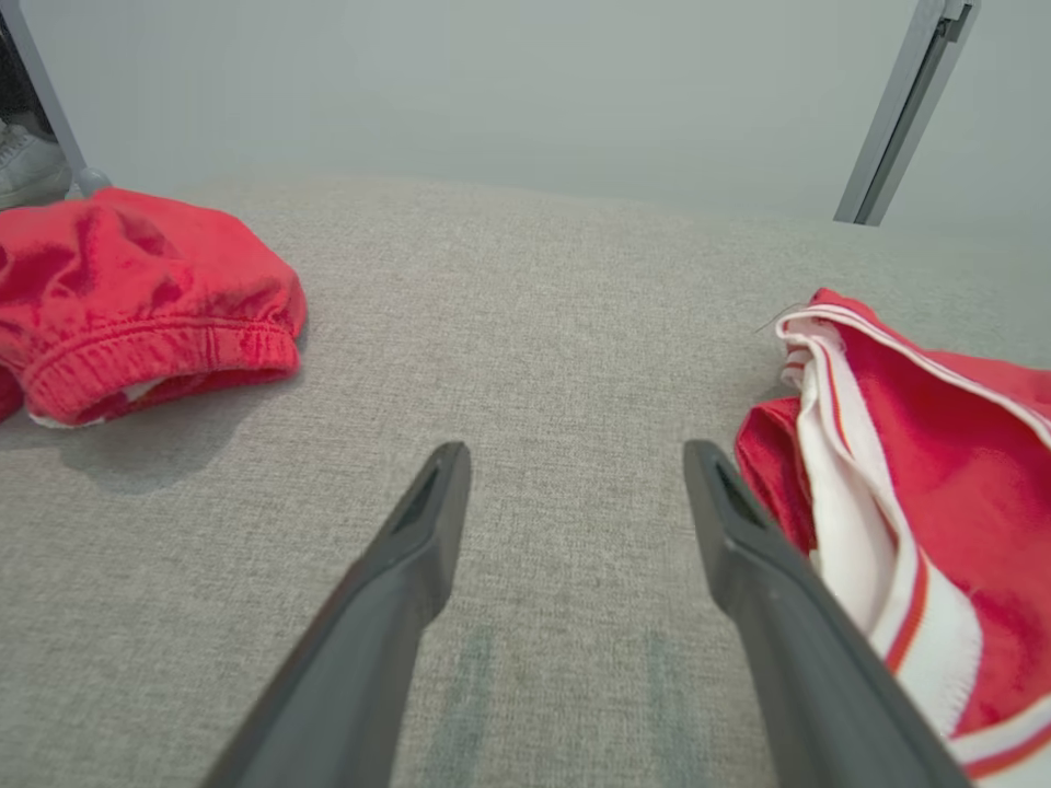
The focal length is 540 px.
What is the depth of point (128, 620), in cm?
14.0
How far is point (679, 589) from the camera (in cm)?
15.7
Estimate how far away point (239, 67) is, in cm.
58.2
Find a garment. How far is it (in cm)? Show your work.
Location: (105, 304)
Edge pixels: (48, 206), (105, 419)
Size in the image = sqrt((105 - 48)^2 + (419 - 206)^2) = 220 px
Real size ≈ 6.5 cm
Distance from the camera = focal length * real size / size in the image = 540 * 6.5 / 220 = 16.0 cm
